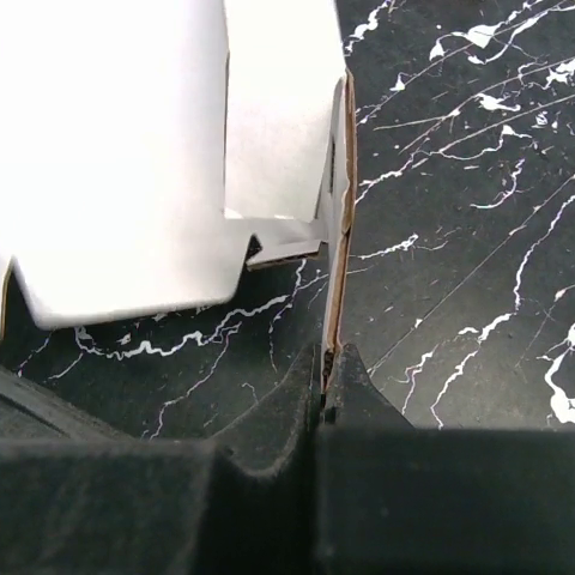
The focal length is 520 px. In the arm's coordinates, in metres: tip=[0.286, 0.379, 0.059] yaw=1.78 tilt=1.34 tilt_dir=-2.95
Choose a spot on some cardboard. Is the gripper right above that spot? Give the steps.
Cardboard: pixel (149, 126)
Going straight down, the gripper lands at: (323, 396)
Error right in the image ≈ -0.064 m
Error up in the image ≈ 0.080 m
Image right, in the arm's axes = (cos(yaw), sin(yaw)) = (cos(1.78), sin(1.78)) = (-0.208, 0.978)
Image up, in the arm's axes = (-sin(yaw), cos(yaw)) = (-0.978, -0.208)
Move = error right × image right + error up × image up = -0.064 × (-0.208, 0.978) + 0.080 × (-0.978, -0.208) = (-0.065, -0.079) m
Target = tip + move = (0.286, 0.379) + (-0.065, -0.079) = (0.221, 0.300) m
Distance to move = √((-0.065)² + (-0.079)²) = 0.102 m
Lined up (within 0.02 m)? 0.102 ≥ 0.02, so no
